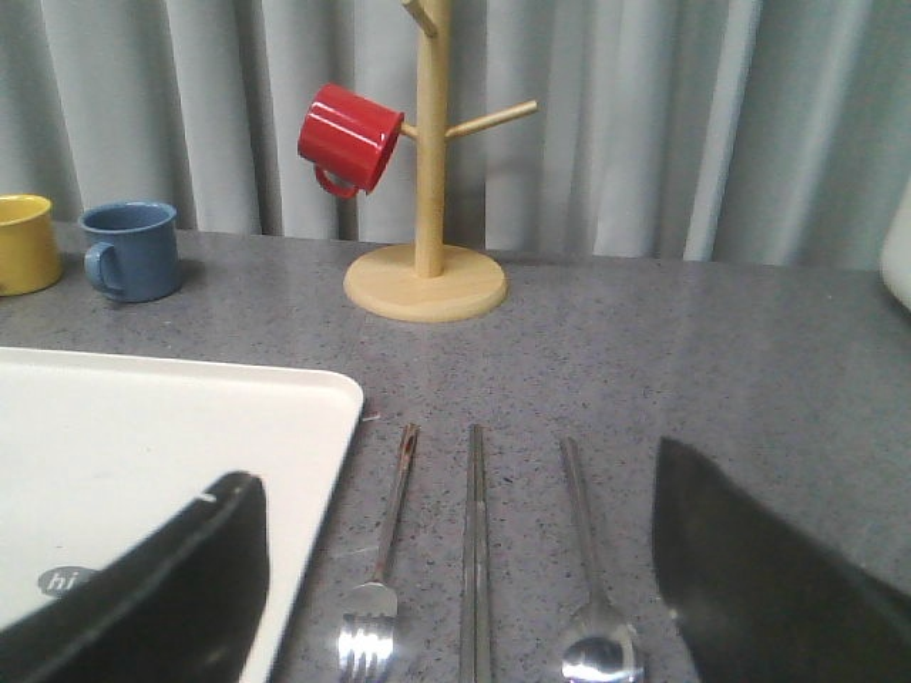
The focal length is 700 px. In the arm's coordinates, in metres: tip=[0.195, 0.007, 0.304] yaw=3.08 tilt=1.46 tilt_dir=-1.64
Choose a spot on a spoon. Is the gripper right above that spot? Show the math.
Spoon: at (599, 643)
Going straight down, the gripper lands: below the image
Gap right in the image ≈ 0.059 m
Gap up in the image ≈ 0.128 m
Image right, in the arm's axes = (cos(yaw), sin(yaw)) = (cos(3.08), sin(3.08)) = (-0.998, 0.062)
Image up, in the arm's axes = (-sin(yaw), cos(yaw)) = (-0.062, -0.998)
Move = gap right × image right + gap up × image up = 0.059 × (-0.998, 0.062) + 0.128 × (-0.062, -0.998) = (-0.067, -0.124) m
Target = tip + move = (0.195, 0.007) + (-0.067, -0.124) = (0.128, -0.117) m
Length of the move = √((-0.067)² + (-0.124)²) = 0.141 m
Lined up (within 0.02 m)? 0.141 ≥ 0.02, so no
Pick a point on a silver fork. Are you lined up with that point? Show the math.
Silver fork: at (372, 605)
Going straight down, the gripper lands: below the image
Gap right in the image ≈ -0.044 m
Gap up in the image ≈ 0.140 m
Image right, in the arm's axes = (cos(yaw), sin(yaw)) = (cos(3.08), sin(3.08)) = (-0.998, 0.062)
Image up, in the arm's axes = (-sin(yaw), cos(yaw)) = (-0.062, -0.998)
Move = gap right × image right + gap up × image up = -0.044 × (-0.998, 0.062) + 0.140 × (-0.062, -0.998) = (0.035, -0.142) m
Target = tip + move = (0.195, 0.007) + (0.035, -0.142) = (0.230, -0.135) m
Length of the move = √(0.035² + (-0.142)²) = 0.146 m
Lined up (within 0.02 m)? 0.146 ≥ 0.02, so no
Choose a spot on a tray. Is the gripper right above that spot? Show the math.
Tray: at (111, 440)
Going straight down, the gripper lands: below the image
Gap right in the image ≈ -0.214 m
Gap up in the image ≈ 0.260 m
Image right, in the arm's axes = (cos(yaw), sin(yaw)) = (cos(3.08), sin(3.08)) = (-0.998, 0.062)
Image up, in the arm's axes = (-sin(yaw), cos(yaw)) = (-0.062, -0.998)
Move = gap right × image right + gap up × image up = -0.214 × (-0.998, 0.062) + 0.260 × (-0.062, -0.998) = (0.197, -0.273) m
Target = tip + move = (0.195, 0.007) + (0.197, -0.273) = (0.392, -0.266) m
Length of the move = √(0.197² + (-0.273)²) = 0.337 m
Lined up (within 0.02 m)? 0.337 ≥ 0.02, so no
